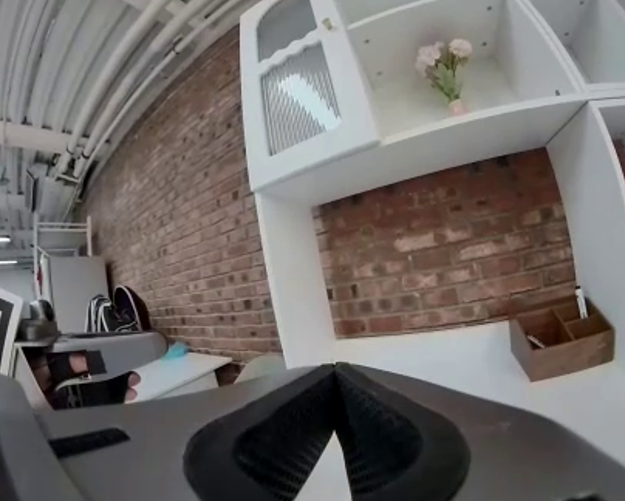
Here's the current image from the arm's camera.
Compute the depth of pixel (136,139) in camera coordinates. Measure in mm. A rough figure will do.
~1575 mm

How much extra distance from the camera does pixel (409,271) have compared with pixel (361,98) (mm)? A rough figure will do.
~270 mm

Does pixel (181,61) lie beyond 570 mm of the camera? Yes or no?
yes

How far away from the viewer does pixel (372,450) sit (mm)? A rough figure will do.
~74 mm

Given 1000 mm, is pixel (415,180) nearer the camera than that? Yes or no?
yes

